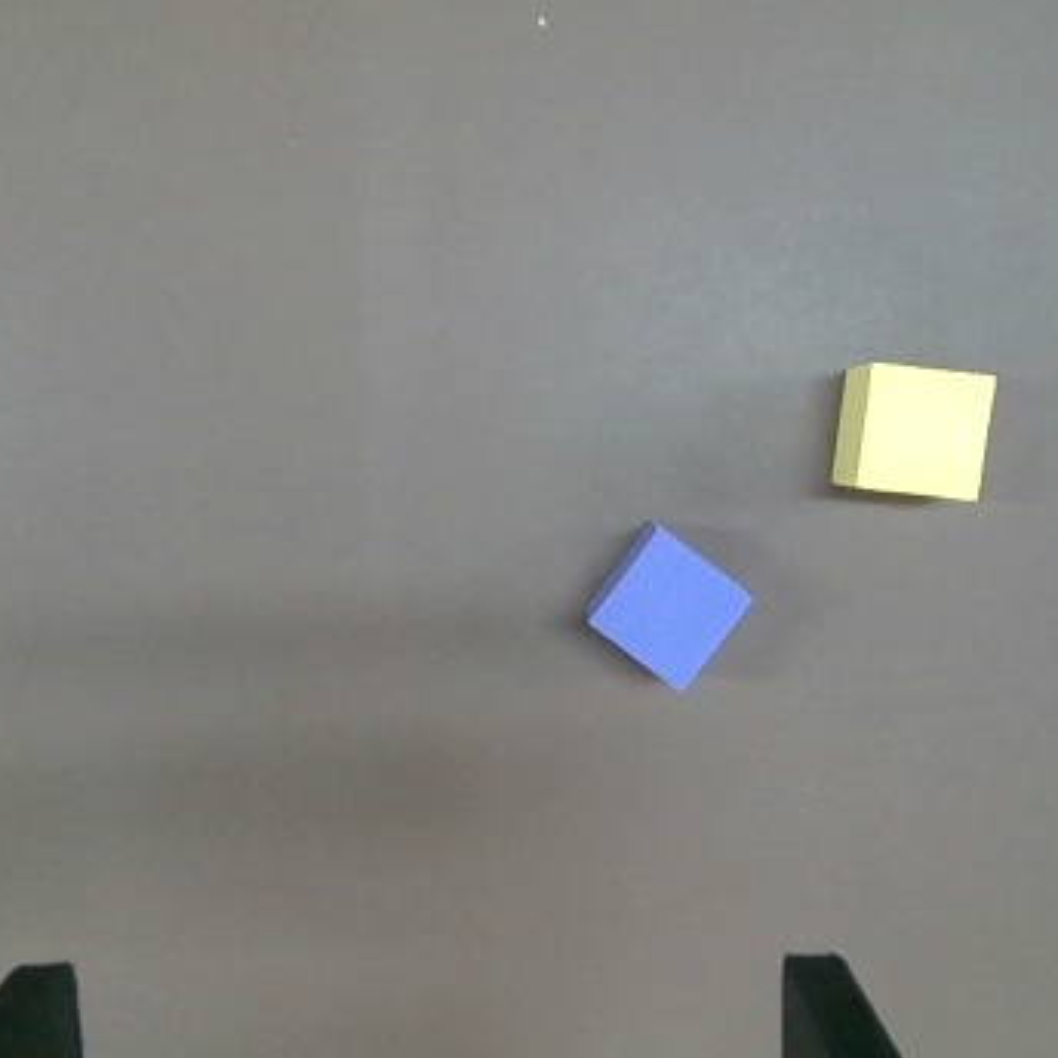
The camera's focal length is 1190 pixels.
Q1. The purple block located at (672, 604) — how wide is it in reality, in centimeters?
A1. 6.4 centimeters.

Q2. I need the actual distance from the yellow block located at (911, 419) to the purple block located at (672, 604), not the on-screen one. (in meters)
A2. 0.147 meters.

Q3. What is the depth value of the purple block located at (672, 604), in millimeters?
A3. 595 millimeters.

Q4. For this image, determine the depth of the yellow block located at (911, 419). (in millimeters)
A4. 579 millimeters.

